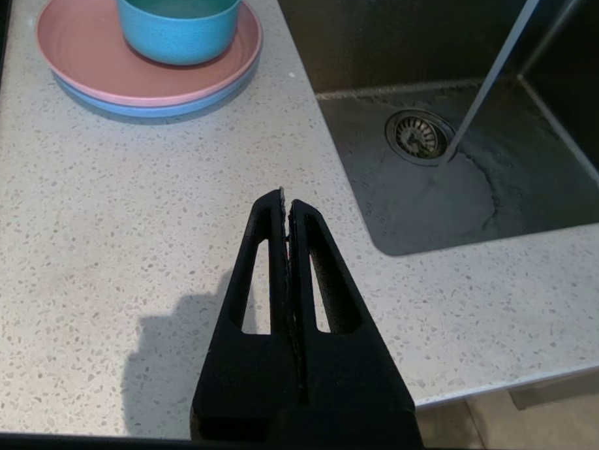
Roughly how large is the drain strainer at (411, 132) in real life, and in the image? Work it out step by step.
True size ≈ 9.6 cm
Endpoints: (388, 121), (446, 149)
Apparent size = √((446 − 388)² + (149 − 121)²) = 64 px
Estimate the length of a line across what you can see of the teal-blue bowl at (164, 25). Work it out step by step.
True size ≈ 9.4 cm
Endpoints: (121, 25), (235, 25)
Apparent size = 235 − 121 = 114 px
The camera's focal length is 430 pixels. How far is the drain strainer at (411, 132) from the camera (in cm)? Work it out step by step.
Distance from the camera = focal length × true size / apparent size = 430 × 9.6 / 64 = 64.5 cm
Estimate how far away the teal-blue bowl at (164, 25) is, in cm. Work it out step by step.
Distance from the camera = focal length × true size / apparent size = 430 × 9.4 / 114 = 35.5 cm
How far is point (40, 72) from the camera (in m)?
0.357
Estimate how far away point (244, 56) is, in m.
0.365
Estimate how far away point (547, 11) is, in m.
0.643
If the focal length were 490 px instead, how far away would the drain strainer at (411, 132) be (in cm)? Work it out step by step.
Distance from the camera = focal length × true size / apparent size = 490 × 9.6 / 64 = 73.5 cm
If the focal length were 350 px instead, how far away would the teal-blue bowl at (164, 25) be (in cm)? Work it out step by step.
Distance from the camera = focal length × true size / apparent size = 350 × 9.4 / 114 = 28.9 cm
